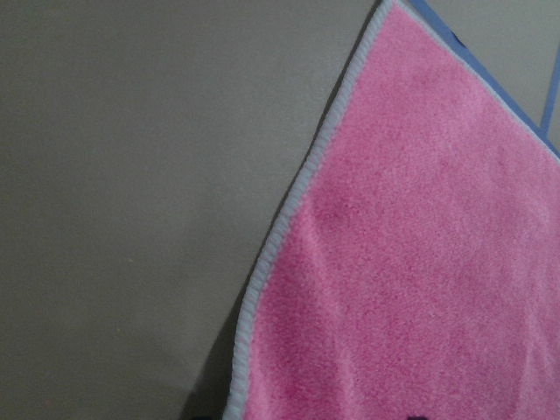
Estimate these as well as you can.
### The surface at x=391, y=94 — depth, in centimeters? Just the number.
21.5

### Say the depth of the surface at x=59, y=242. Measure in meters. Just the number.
0.138

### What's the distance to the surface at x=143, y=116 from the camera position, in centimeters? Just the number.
15.5

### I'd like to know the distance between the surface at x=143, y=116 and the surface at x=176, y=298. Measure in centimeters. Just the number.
7.1

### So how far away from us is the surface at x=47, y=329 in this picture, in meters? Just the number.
0.134

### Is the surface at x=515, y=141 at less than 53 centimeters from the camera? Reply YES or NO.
YES

